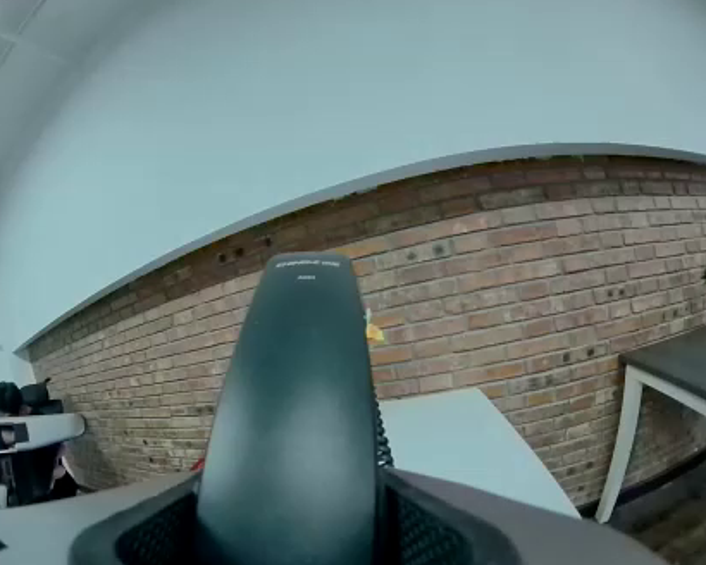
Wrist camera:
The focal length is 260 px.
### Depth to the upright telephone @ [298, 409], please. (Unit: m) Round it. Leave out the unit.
0.08

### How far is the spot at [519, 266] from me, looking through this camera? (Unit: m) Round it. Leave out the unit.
0.78

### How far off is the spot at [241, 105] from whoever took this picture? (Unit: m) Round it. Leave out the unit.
0.74

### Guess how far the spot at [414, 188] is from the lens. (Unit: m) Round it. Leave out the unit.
0.82

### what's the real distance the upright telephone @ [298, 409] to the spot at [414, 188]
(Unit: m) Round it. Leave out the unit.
0.84

